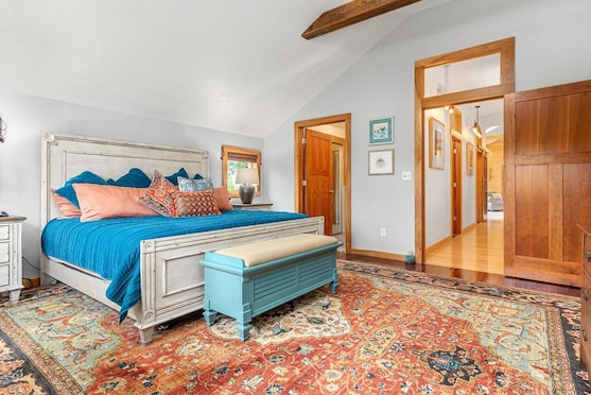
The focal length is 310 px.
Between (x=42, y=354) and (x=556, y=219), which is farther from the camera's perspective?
(x=556, y=219)

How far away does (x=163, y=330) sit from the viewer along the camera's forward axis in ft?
6.88

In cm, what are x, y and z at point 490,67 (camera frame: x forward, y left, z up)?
(447, -290, 193)

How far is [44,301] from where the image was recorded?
2.70m

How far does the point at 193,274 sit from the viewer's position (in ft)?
7.07

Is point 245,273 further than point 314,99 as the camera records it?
No

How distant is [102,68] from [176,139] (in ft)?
4.30

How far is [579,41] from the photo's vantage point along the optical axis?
291 centimetres

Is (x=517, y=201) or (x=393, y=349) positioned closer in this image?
(x=393, y=349)

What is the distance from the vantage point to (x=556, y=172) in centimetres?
296

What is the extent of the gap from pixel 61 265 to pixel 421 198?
385cm

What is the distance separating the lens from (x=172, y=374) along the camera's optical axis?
1.60m

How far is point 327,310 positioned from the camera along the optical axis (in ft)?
7.78

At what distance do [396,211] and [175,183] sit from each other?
2883mm

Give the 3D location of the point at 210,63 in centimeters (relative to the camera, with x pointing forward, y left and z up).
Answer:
(357, 97, 155)

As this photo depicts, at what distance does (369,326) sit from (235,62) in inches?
125

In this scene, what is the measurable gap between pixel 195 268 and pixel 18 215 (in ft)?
7.13

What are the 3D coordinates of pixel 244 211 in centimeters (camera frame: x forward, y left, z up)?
(358, 58, -16)

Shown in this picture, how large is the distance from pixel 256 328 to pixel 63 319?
4.68ft

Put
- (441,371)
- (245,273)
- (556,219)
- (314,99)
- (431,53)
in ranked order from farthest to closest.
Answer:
(314,99)
(431,53)
(556,219)
(245,273)
(441,371)

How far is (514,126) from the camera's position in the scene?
3.17m

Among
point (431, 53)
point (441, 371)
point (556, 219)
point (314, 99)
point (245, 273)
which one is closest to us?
point (441, 371)

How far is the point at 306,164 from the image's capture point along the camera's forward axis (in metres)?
5.12
